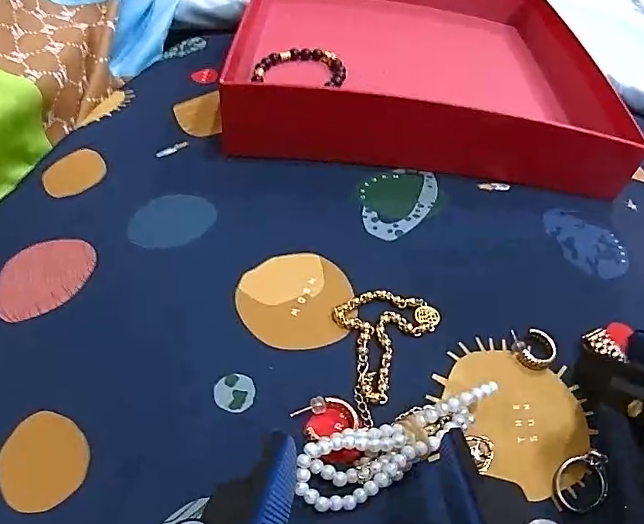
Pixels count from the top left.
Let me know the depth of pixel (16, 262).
18 centimeters

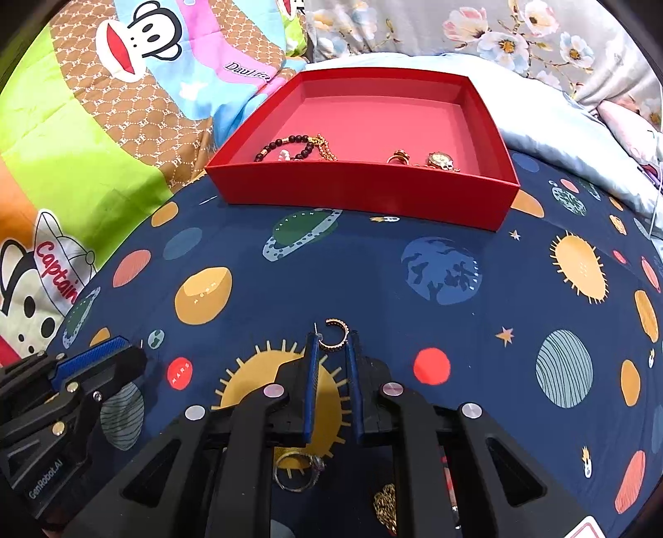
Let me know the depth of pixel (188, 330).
14 centimeters

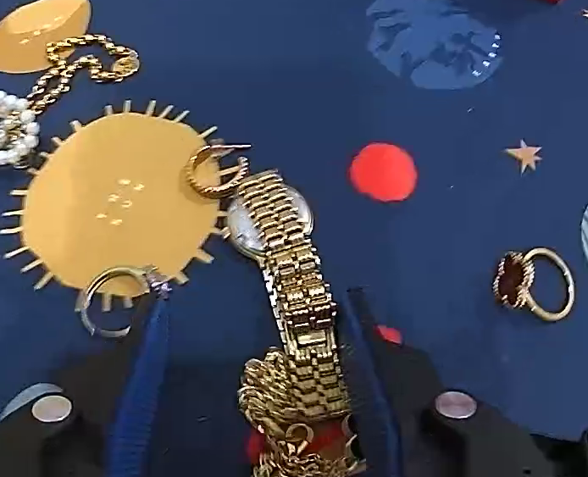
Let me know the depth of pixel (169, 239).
14 centimeters

